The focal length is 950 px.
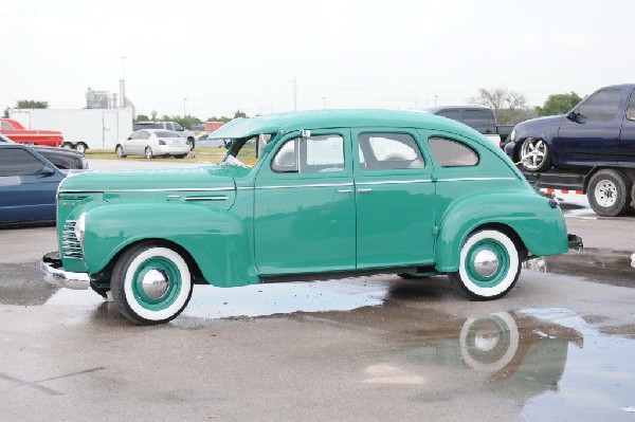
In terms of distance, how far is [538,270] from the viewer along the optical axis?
11070mm

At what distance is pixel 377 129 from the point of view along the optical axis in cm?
898

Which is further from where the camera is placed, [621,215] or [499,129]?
[499,129]

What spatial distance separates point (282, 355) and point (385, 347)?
2.72 ft

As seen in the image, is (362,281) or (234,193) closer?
(234,193)

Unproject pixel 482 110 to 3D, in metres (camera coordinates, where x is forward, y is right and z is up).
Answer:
(28.48, 4.91, 3.00)

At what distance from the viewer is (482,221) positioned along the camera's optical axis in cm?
908

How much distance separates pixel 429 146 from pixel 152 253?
283cm

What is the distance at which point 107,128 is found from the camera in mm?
56375

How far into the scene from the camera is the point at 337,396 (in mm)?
6137

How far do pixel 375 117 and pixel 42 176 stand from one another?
8.47 meters

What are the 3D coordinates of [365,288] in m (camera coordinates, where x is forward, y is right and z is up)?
(10.09, 0.51, -0.82)

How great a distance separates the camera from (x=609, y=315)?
855 cm

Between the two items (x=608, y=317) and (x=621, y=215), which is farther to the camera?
(x=621, y=215)

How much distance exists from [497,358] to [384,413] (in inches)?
64.7

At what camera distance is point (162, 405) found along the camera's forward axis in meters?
5.95

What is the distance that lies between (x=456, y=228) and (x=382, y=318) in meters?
1.18

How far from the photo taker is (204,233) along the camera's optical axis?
8297mm

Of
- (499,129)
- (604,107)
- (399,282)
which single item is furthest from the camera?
(499,129)

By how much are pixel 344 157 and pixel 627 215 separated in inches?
387

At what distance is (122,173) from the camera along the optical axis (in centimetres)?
866

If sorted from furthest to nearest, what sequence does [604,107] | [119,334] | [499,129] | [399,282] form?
[499,129]
[604,107]
[399,282]
[119,334]

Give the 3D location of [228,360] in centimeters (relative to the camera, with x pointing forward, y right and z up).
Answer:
(711, -67, -111)
